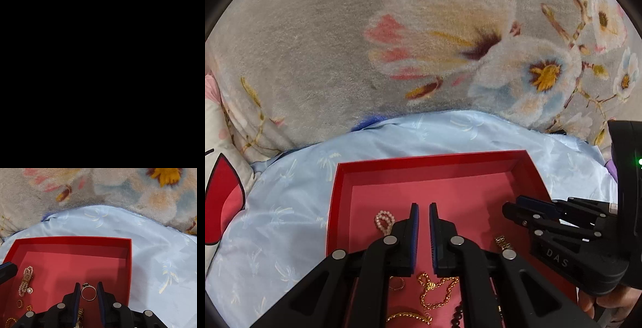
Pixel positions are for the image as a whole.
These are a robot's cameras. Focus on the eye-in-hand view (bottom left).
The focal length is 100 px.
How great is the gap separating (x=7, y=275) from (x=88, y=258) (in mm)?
132

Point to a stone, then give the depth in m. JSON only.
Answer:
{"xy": [89, 293], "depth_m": 0.142}

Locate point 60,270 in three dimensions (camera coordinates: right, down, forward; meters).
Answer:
(-0.067, 0.039, 0.172)

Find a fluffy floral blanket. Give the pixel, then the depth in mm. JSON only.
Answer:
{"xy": [105, 178], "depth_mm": 148}

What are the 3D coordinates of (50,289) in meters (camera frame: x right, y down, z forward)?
(-0.082, 0.070, 0.152)

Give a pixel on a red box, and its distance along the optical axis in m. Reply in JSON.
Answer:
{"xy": [71, 240], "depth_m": 0.156}

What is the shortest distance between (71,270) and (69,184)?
6.41 inches

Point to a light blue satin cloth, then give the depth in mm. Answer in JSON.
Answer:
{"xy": [172, 273], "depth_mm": 130}

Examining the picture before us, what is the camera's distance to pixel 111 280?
0.150 metres

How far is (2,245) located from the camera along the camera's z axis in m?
0.280

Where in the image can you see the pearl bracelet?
(26,280)

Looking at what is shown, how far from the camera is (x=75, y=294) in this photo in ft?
0.298

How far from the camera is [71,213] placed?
212 mm

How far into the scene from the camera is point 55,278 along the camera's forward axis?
163mm

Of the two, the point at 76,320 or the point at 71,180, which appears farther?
the point at 71,180

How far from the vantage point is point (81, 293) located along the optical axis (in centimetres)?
14.2

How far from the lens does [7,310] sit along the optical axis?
126mm

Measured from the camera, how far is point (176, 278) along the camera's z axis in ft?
0.407

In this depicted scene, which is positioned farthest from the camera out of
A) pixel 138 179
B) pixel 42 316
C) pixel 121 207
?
pixel 121 207

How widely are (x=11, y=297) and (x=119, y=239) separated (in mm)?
246

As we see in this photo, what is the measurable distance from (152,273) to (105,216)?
5.01 inches

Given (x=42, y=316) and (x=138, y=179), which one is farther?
(x=138, y=179)
